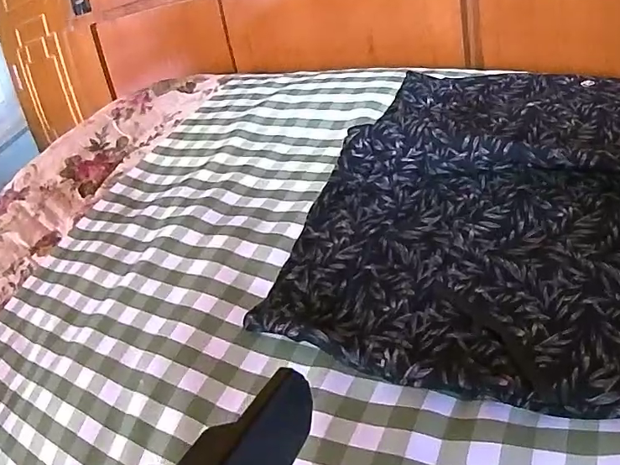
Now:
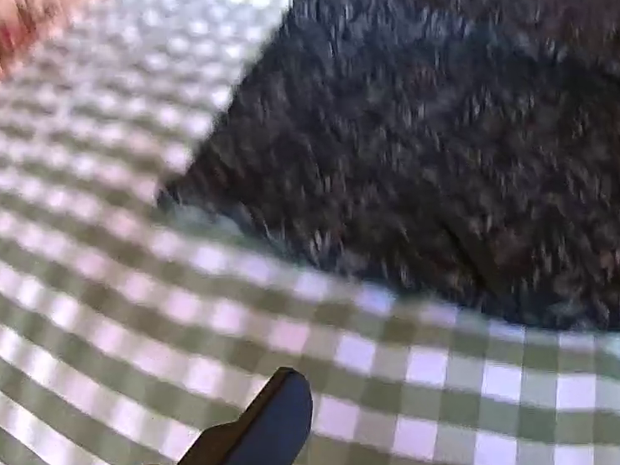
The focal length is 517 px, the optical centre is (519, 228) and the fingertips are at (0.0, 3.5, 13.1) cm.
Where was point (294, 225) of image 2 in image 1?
[366, 344]
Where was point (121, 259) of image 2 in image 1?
[214, 377]
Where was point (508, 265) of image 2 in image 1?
[551, 366]
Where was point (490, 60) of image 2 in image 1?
[530, 176]
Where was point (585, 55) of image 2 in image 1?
[616, 158]
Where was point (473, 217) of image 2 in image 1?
[520, 325]
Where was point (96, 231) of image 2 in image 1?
[190, 352]
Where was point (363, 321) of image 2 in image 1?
[430, 422]
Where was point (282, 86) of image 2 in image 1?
[347, 218]
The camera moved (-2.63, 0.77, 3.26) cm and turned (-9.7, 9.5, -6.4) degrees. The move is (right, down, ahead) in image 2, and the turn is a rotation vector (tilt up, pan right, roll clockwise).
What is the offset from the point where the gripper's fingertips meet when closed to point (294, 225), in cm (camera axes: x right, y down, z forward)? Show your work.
Same point in image 1: (366, 344)
Lens distortion: too large to triangulate
Depth ≈ 21.6 cm
Right of the camera ≈ -10.1 cm
Down from the camera ≈ -0.1 cm
Offset = (right, down, depth) − fingertips = (-10.1, -0.1, 21.6) − (0.0, 3.5, 13.1) = (-10.1, -3.6, 8.5) cm
Would closing now pinch that exact spot? no
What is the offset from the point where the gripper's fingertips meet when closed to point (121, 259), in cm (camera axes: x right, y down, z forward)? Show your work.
Same point in image 1: (214, 377)
Lens distortion: too large to triangulate
Depth ≈ 19.3 cm
Right of the camera ≈ -19.1 cm
Down from the camera ≈ 1.5 cm
Offset = (right, down, depth) − fingertips = (-19.1, 1.5, 19.3) − (0.0, 3.5, 13.1) = (-19.1, -2.0, 6.2) cm
Would closing now pinch that exact spot? no
